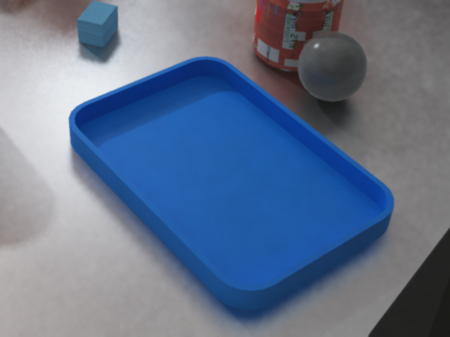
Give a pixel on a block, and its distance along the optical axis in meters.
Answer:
(98,24), 0.865 meters

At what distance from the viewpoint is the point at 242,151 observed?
774mm

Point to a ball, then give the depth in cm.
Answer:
(332, 66), 79.3 cm

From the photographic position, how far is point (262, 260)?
680 mm

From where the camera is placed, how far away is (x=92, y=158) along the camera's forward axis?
0.74 m

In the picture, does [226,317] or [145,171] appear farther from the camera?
[145,171]

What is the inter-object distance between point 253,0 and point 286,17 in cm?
15.2

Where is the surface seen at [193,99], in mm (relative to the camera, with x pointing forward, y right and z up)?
(825, -30, 66)

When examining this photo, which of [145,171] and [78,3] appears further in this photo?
[78,3]

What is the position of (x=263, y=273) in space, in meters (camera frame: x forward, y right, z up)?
(0.670, 0.030, -0.082)

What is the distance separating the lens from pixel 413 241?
709 mm

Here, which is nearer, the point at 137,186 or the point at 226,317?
the point at 226,317

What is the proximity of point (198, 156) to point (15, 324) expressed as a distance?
0.23m

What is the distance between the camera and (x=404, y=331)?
62.8 cm

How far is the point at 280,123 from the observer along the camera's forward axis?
801mm

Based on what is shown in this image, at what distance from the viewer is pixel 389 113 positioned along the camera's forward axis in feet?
2.73

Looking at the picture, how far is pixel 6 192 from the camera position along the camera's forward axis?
0.72m

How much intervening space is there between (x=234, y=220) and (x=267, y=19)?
0.23 metres

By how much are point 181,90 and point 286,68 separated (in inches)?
4.33
